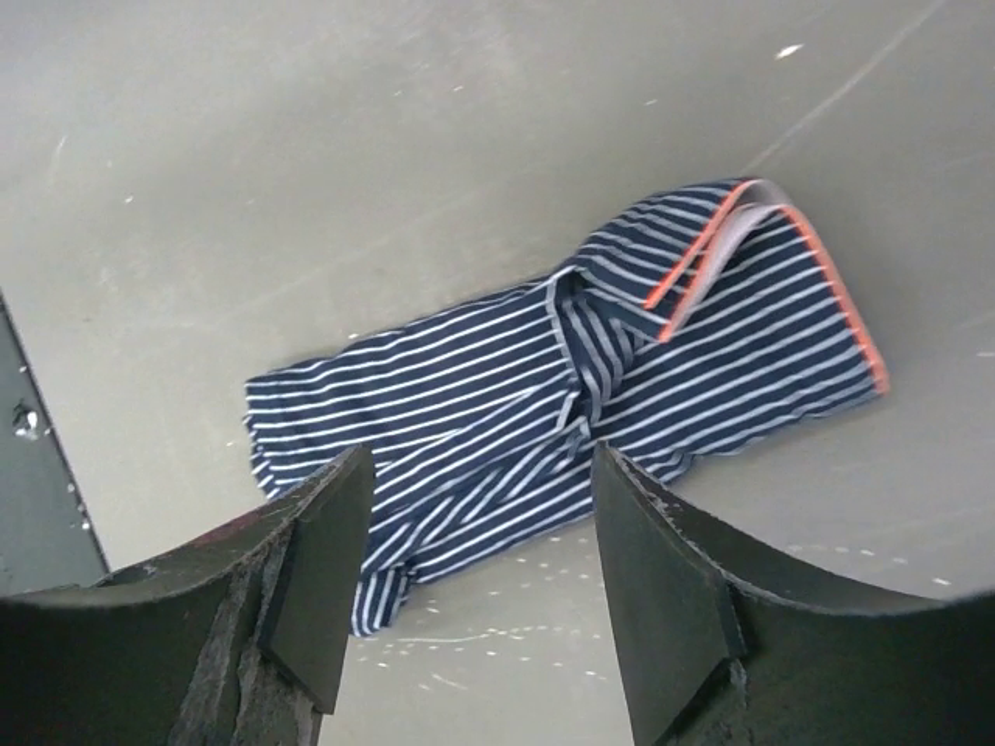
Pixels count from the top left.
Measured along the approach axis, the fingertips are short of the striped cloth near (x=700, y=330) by 3 inches.
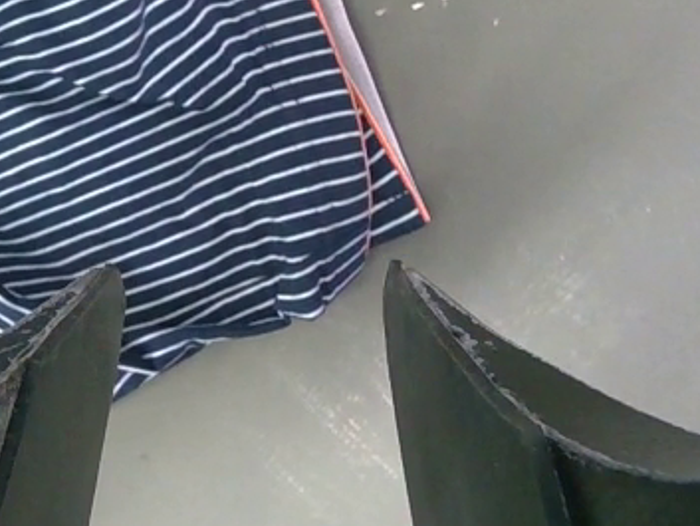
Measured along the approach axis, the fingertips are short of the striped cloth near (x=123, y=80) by 4 inches.
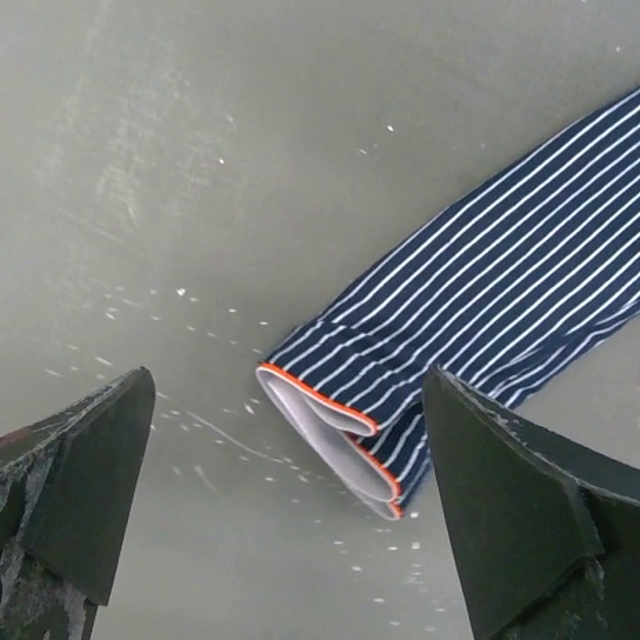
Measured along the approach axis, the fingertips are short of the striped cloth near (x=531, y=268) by 3 inches.
